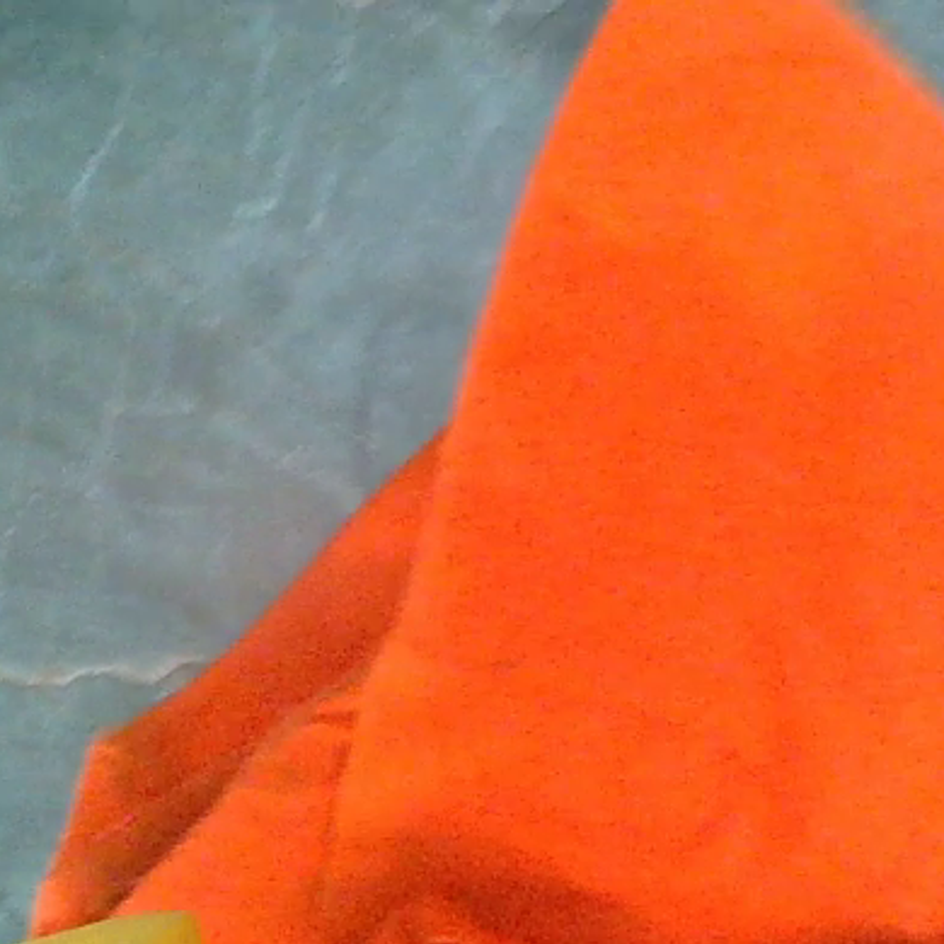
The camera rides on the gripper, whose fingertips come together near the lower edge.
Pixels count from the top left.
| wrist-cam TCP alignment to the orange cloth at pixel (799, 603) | 0.034 metres right; 0.002 metres up |
